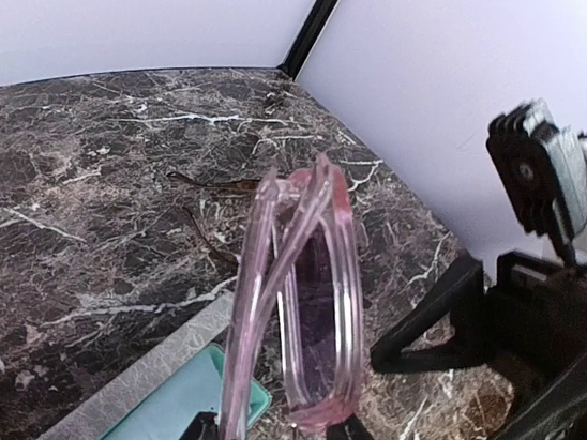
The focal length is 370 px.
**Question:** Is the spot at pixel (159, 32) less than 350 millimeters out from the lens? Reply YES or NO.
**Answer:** NO

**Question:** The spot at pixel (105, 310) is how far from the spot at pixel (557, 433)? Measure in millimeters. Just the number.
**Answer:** 288

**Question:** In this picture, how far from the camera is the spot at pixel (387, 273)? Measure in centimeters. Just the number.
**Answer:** 43.9

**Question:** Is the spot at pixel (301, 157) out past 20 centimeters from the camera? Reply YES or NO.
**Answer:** YES

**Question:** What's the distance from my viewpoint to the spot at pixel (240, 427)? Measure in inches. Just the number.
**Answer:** 3.2

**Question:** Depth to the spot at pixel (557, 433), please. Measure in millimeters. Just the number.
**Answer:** 86

